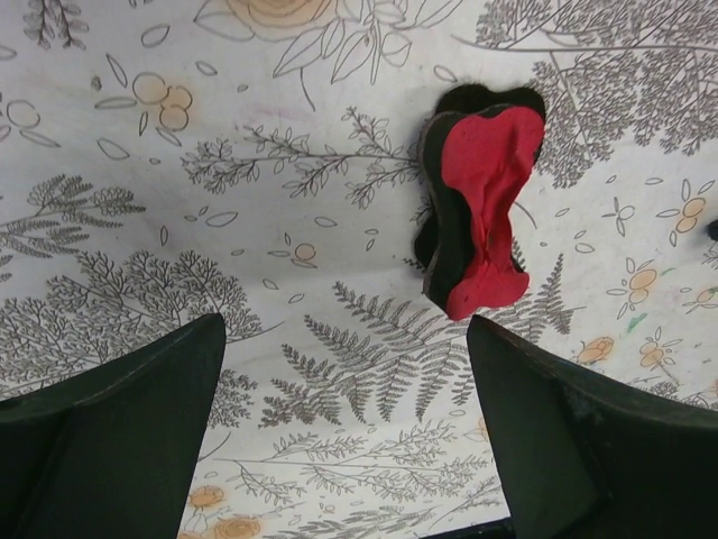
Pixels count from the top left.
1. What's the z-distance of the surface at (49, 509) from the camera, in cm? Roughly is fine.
7 centimeters
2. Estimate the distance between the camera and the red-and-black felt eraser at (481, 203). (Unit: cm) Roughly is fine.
14 centimeters
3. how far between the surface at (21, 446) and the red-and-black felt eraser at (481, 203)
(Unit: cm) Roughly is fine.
12 centimeters
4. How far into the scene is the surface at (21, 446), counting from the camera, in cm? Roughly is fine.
6 centimeters
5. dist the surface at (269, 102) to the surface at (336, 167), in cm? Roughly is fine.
3 centimeters
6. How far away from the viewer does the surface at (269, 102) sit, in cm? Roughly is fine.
13 centimeters
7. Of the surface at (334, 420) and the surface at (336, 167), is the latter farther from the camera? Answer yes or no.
no
